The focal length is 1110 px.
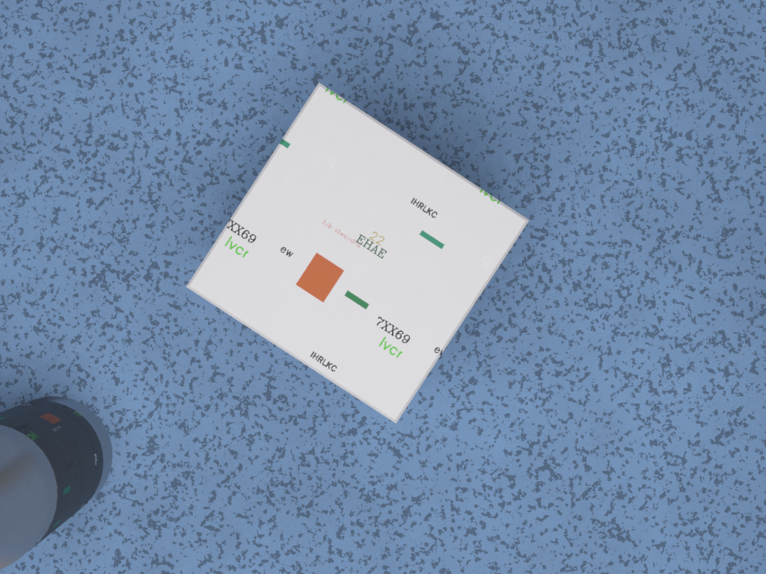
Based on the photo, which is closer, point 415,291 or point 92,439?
point 415,291

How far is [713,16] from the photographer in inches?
17.40

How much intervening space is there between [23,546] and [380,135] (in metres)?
0.173

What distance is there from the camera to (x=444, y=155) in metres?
0.443

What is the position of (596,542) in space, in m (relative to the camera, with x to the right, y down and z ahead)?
(0.086, 0.103, 0.446)

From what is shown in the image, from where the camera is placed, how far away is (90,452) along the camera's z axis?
1.358 ft

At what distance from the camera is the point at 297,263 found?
322 millimetres

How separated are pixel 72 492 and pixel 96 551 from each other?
0.223 feet

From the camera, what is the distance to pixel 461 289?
32.2 centimetres

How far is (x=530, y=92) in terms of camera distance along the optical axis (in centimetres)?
44.2

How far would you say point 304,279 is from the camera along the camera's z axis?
0.322 metres

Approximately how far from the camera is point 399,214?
0.321m

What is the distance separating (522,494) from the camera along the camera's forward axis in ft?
1.462

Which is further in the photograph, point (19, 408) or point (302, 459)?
point (302, 459)

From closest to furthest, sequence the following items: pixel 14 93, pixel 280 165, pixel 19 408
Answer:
pixel 280 165
pixel 19 408
pixel 14 93

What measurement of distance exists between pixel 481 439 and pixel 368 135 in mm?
168

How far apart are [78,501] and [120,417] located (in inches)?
1.95

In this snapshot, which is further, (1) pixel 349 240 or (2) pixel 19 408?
(2) pixel 19 408

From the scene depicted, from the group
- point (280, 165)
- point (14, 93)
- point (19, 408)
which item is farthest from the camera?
point (14, 93)

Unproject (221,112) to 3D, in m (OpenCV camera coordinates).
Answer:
(-0.064, -0.069, 0.442)

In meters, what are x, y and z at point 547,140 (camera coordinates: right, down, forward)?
(0.065, -0.059, 0.443)

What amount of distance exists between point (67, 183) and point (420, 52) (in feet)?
0.492

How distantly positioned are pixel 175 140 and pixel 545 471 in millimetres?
198
